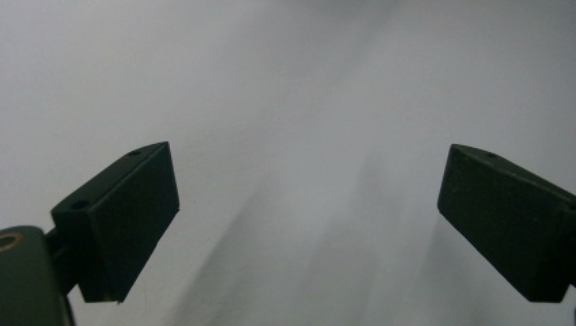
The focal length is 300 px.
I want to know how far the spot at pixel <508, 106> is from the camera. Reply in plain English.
Relative to the camera, the spot at pixel <508, 106> sits at a depth of 0.157 meters.
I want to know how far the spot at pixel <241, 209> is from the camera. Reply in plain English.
Relative to the camera, the spot at pixel <241, 209> sits at a depth of 0.133 meters.
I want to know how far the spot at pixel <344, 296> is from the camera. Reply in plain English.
Relative to the camera, the spot at pixel <344, 296> sits at a depth of 0.112 meters.
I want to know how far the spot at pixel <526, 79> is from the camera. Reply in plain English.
Relative to the camera, the spot at pixel <526, 79> sits at a depth of 0.166 meters.
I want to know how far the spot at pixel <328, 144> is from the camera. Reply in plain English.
Relative to the camera, the spot at pixel <328, 144> sits at a depth of 0.149 meters.
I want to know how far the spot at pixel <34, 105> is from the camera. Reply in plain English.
Relative to the camera, the spot at pixel <34, 105> sits at a depth of 0.175 meters.
